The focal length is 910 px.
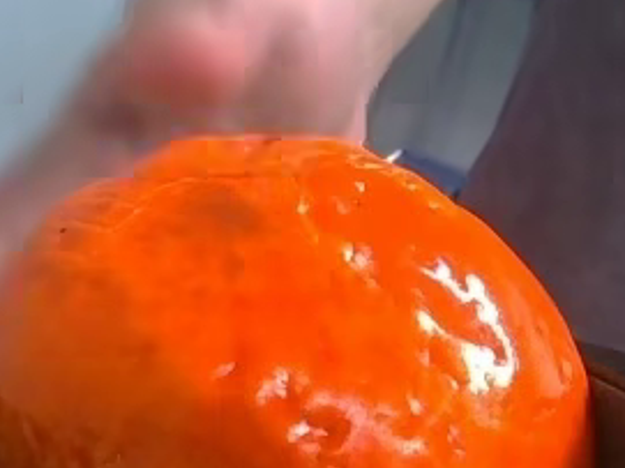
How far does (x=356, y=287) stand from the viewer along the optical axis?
7.7 centimetres

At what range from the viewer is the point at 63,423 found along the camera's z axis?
72 mm

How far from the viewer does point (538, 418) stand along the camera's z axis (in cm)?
7.9

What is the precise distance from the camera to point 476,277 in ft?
0.27

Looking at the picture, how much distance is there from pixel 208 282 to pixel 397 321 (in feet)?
0.05

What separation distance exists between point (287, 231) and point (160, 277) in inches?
0.46

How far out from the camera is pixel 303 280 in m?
0.08

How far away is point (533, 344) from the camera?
8.3 centimetres

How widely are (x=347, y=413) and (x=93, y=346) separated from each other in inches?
0.83

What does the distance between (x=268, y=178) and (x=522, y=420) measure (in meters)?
0.03

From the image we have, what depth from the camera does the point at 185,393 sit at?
7.0 cm

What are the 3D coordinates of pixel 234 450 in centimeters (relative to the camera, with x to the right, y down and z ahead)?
(-0.6, 1.7, 6.9)

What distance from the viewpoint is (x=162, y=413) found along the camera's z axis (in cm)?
7.0

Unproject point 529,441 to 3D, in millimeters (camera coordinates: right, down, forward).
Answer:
(18, 17, 78)

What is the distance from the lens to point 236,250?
77 mm

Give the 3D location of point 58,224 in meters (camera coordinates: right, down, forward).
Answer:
(-0.024, -0.001, 0.084)
